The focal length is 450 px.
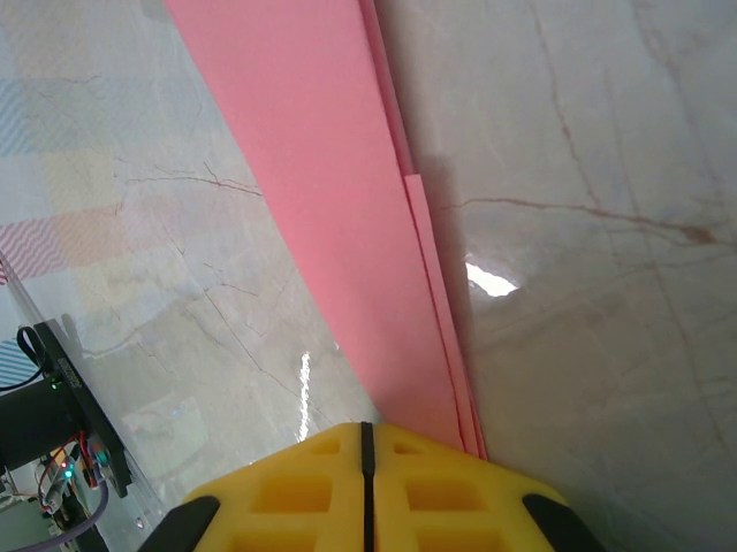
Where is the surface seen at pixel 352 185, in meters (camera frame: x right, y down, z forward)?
(-0.002, -0.015, 0.074)

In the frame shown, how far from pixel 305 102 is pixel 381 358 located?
4.7 cm

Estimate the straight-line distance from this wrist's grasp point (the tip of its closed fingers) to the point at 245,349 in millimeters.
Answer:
52

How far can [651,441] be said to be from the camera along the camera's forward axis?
5.4 centimetres

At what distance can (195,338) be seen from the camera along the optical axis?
0.155 meters

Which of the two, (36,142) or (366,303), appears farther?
(36,142)

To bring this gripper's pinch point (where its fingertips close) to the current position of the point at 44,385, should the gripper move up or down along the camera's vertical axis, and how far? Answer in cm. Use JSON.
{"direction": "down", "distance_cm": 5.9}

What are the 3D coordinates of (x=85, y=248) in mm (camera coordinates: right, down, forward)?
(-141, -15, 229)

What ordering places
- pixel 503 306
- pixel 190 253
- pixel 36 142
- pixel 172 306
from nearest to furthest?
pixel 503 306 → pixel 190 253 → pixel 172 306 → pixel 36 142

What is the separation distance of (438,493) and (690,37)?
65 mm

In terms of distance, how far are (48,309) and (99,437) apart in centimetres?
13.6

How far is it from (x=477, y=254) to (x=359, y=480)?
37 millimetres

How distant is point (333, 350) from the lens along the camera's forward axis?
97 mm

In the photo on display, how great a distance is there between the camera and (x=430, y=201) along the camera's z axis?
0.066m

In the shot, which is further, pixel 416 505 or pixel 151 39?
pixel 151 39

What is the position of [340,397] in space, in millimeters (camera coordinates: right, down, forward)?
(-5, 27, 100)

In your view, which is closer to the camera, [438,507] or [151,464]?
[438,507]

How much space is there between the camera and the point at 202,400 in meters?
0.170

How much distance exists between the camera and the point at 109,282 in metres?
0.215

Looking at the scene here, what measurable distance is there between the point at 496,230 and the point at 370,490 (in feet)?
0.140

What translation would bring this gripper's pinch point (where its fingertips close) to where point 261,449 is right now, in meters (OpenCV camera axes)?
(-0.034, 0.019, 0.050)

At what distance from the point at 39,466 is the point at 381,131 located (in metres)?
0.508

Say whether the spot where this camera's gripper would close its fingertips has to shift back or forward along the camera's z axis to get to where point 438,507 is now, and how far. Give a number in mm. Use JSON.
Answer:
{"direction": "back", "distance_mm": 23}

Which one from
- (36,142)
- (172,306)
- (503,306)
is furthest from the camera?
(36,142)

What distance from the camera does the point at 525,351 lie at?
0.205 feet

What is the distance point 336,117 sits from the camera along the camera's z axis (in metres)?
0.071

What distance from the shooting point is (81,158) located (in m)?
0.186
